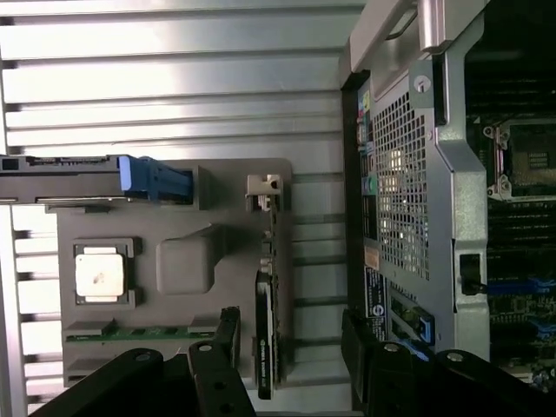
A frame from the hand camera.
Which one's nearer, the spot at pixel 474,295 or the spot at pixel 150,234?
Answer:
The spot at pixel 474,295
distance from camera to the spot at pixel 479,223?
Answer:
6.3in
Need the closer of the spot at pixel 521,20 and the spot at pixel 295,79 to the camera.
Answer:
The spot at pixel 521,20
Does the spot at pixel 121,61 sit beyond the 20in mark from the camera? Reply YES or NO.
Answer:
NO
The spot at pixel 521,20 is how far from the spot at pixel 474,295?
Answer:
8.0in
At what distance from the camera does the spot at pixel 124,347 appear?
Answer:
12.4in
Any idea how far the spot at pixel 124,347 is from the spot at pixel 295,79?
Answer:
11.7in
